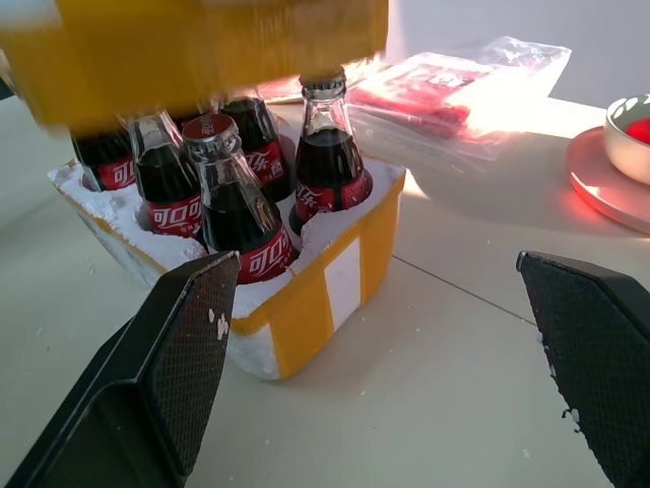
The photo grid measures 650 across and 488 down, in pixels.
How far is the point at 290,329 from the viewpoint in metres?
0.25

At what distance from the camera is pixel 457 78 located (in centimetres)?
55.8

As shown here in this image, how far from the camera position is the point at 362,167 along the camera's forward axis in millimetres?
274

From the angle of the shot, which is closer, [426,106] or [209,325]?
[209,325]

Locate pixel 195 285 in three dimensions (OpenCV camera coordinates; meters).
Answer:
(-0.023, 0.008, 0.075)

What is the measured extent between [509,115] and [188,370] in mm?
552

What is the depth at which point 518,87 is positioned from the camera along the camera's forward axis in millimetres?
558

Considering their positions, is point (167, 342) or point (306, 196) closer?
point (167, 342)

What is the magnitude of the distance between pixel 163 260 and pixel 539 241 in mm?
325

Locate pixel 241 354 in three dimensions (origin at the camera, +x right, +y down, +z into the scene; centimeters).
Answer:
(-5.0, 7.0, 25.4)

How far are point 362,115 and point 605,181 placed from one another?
0.29m

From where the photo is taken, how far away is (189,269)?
8.2 centimetres

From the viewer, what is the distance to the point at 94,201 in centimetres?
30.5

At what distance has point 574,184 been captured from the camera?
407mm

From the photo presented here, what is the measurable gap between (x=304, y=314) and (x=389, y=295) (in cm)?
10.6

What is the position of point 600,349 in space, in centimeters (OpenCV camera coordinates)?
(4.9, 1.9, 7.0)

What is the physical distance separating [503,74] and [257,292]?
1.653 ft

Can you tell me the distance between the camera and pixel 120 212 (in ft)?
0.97

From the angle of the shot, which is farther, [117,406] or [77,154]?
[77,154]

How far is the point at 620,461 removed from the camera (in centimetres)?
6.5

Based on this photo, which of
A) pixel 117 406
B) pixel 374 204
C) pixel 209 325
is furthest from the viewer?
pixel 374 204

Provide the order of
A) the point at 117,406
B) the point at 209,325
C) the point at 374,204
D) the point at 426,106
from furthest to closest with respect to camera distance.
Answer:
the point at 426,106, the point at 374,204, the point at 209,325, the point at 117,406

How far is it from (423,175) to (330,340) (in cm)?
22.8
